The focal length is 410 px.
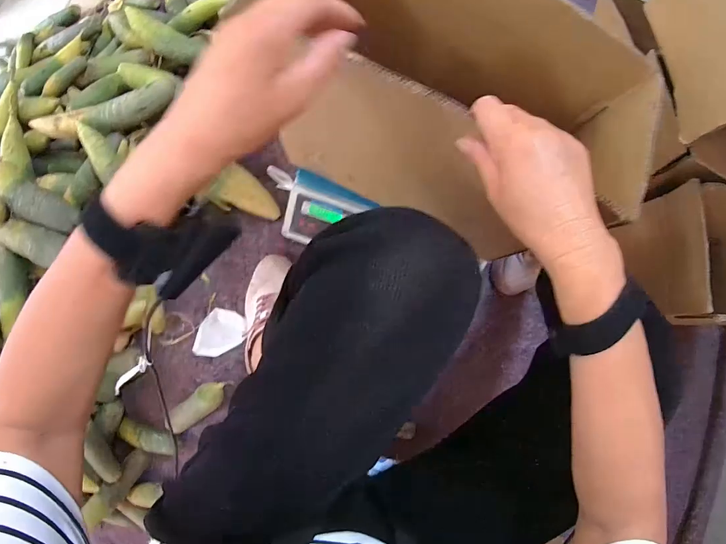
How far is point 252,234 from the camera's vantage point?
69.4cm

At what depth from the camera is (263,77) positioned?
183 millimetres

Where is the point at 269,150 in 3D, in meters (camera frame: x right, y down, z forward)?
(-0.164, -0.221, 0.696)

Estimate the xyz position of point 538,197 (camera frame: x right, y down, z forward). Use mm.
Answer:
(106, -47, 229)

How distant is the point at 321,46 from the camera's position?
0.20 m

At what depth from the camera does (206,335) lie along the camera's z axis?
668mm

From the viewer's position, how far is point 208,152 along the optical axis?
0.19 metres

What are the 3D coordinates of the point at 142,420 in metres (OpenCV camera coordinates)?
(-0.393, 0.258, 0.614)

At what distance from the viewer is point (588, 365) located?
233 millimetres

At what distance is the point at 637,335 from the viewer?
0.22 meters

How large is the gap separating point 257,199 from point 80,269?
1.648 ft

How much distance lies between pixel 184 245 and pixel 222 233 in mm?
27

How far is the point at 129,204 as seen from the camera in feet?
0.58

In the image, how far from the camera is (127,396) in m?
0.62
